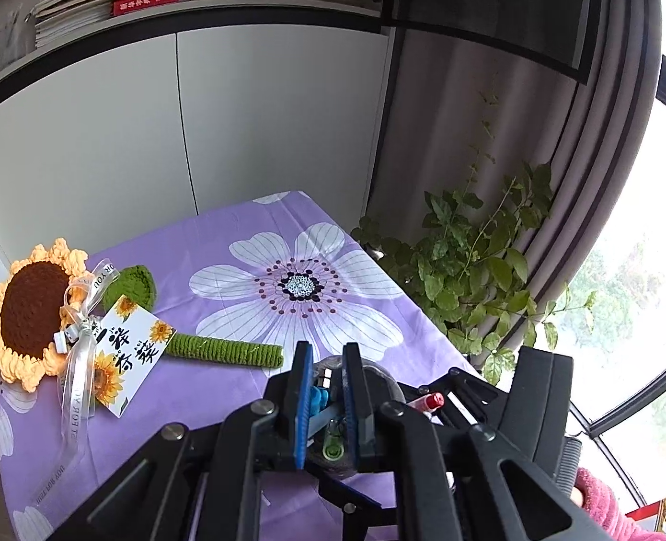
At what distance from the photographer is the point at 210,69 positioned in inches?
17.31

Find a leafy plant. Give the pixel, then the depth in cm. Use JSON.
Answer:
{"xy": [473, 270], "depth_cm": 59.3}

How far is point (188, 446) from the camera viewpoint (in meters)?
0.059

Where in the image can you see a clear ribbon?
(77, 386)

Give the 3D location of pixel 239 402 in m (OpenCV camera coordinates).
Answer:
(-0.086, 0.121, 0.242)

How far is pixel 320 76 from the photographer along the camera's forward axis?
0.582 metres

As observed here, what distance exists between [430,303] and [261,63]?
24.66 inches

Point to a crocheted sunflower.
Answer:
[35, 313]

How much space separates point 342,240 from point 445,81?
0.541 metres

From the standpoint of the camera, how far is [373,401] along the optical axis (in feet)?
0.270

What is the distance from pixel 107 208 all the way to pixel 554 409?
72.3 cm

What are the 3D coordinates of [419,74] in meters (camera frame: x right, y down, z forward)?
(0.235, -0.531, 0.641)

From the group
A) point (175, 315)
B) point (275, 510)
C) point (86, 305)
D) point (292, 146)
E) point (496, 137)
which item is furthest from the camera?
point (292, 146)

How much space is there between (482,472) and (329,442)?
8.6 centimetres

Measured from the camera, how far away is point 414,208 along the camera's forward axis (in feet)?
2.809

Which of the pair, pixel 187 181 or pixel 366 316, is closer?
pixel 366 316

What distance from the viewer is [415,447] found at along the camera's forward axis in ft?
0.196

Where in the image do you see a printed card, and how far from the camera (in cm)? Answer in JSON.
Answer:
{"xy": [125, 355], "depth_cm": 22.5}

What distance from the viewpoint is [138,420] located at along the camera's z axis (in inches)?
8.13

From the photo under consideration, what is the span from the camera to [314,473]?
152 millimetres

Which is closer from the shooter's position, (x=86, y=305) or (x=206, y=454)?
(x=206, y=454)
